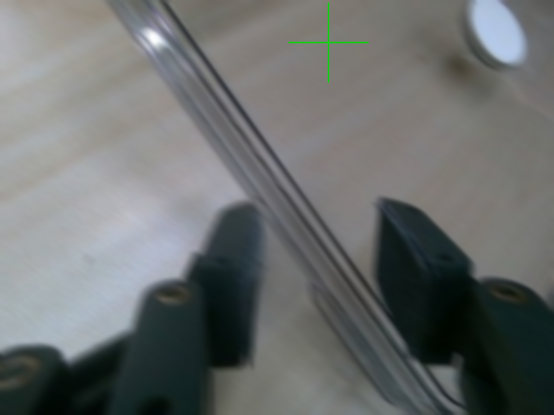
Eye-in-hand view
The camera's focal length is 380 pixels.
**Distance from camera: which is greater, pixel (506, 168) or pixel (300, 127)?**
Pixel (506, 168)

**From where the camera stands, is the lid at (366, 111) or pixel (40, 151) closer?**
Pixel (40, 151)

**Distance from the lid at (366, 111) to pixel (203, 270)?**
~4.8 in

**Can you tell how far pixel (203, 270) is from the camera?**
~2.9 in

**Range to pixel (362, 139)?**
~6.3 in

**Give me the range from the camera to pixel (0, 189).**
~4.5 in

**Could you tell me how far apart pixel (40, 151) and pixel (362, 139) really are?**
~4.7 in

